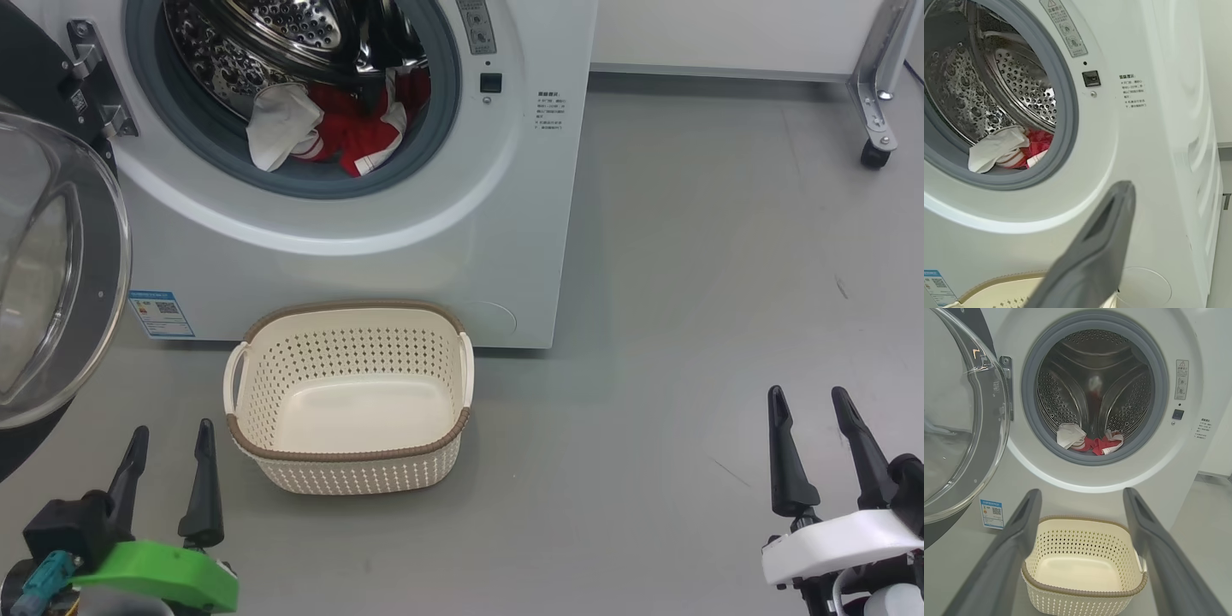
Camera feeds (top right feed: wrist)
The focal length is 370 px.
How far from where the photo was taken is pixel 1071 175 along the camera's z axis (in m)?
0.549

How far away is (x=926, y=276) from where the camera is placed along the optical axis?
759 mm

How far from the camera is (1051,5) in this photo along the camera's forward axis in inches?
17.45

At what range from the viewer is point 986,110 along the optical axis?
73.2 cm

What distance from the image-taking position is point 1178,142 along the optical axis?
1.596 feet

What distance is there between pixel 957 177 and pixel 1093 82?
0.279 m

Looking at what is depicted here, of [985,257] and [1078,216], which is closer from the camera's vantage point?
[1078,216]

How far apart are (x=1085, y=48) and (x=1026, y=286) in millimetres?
393

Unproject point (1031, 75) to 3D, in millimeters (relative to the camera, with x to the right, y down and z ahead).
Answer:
(-85, -153, 776)

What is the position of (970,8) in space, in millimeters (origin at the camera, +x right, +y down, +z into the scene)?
(-172, -243, 690)

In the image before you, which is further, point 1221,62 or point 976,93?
point 1221,62

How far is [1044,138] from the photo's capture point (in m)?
0.658

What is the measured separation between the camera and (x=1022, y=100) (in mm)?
770

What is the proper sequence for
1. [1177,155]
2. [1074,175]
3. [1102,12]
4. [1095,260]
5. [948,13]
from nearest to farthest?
1. [1095,260]
2. [1102,12]
3. [1177,155]
4. [1074,175]
5. [948,13]

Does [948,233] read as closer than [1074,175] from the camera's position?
No

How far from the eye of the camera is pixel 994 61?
76.3 centimetres

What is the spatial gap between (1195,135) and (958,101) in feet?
1.294

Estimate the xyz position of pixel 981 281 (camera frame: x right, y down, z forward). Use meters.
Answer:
(-0.160, 0.222, 0.708)

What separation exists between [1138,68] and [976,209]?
0.364 m

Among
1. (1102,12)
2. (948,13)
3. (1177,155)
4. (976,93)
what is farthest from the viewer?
(976,93)

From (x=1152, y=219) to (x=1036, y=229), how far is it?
7.22 inches

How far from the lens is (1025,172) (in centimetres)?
57.5

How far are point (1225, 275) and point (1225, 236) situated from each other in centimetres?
11.5
